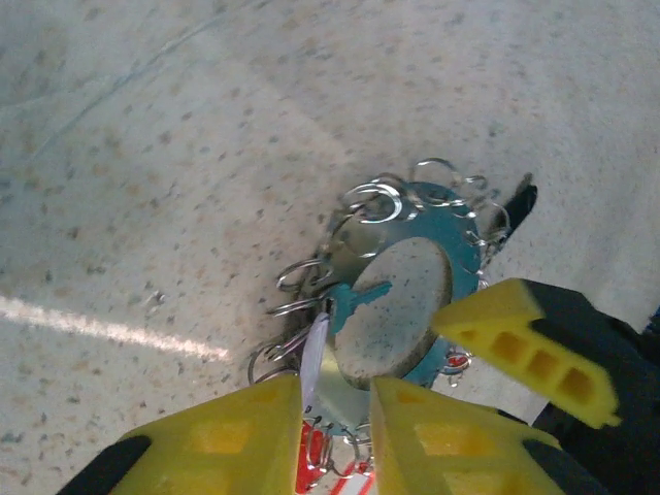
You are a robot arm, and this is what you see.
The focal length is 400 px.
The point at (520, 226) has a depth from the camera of 268 mm.
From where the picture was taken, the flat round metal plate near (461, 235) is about 224 mm away.
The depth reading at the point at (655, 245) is 505 mm.
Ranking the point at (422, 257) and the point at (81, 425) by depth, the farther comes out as the point at (422, 257).
